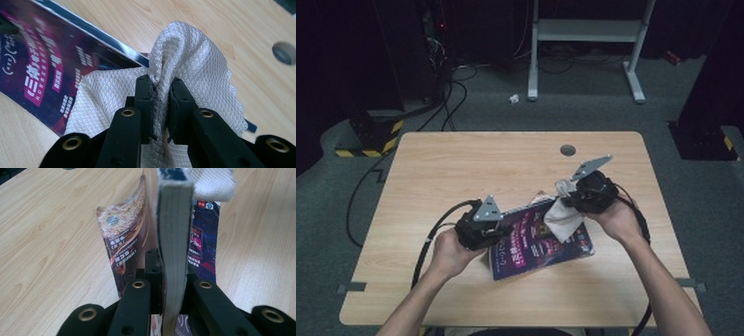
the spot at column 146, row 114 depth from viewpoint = 7.9 cm
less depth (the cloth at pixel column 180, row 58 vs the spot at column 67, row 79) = the cloth at pixel column 180, row 58
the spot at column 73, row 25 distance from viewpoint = 11.1 cm
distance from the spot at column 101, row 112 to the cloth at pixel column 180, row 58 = 7.3 cm
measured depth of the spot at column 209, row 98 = 12.0 cm
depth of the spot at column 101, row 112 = 12.6 cm
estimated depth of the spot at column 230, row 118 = 12.1 cm
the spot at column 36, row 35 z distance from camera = 14.0 cm
